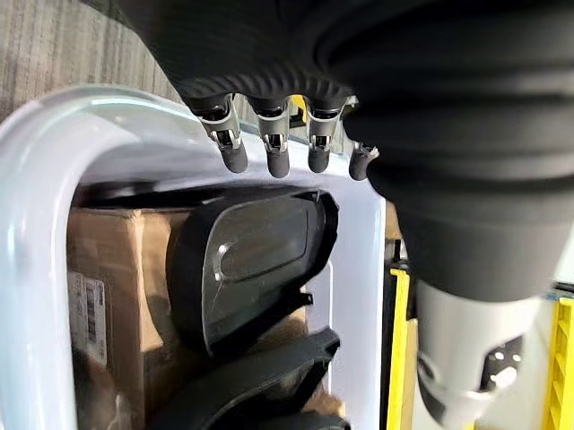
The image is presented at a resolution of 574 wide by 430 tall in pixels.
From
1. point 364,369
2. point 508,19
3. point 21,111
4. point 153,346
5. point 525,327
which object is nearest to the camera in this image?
point 508,19

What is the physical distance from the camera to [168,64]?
0.08 m

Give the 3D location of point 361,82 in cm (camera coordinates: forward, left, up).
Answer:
(5.8, -1.4, 3.1)

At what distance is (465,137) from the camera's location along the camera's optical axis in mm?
50

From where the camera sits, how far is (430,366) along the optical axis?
7.1 centimetres

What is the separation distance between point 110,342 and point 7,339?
10.9 cm

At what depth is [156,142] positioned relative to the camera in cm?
15.0

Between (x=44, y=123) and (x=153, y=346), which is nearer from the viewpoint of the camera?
(x=44, y=123)

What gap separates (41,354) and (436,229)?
129mm

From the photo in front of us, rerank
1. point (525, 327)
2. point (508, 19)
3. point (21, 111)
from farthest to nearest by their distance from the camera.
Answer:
point (21, 111) → point (525, 327) → point (508, 19)

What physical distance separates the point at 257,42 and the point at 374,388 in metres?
0.34

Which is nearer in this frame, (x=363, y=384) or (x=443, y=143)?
(x=443, y=143)

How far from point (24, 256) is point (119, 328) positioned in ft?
0.34

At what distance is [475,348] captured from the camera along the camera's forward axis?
6.2 cm

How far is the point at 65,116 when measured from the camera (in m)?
0.11

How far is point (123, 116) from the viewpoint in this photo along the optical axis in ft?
0.42

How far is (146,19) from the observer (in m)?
0.06

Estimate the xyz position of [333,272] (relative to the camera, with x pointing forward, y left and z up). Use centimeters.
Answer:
(33.1, -4.8, -5.0)

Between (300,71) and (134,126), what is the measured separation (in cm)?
9.8

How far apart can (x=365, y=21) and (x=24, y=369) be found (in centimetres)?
13.8

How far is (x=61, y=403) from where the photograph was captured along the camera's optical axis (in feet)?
0.33

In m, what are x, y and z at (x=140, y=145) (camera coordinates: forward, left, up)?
(0.145, 0.078, 0.044)
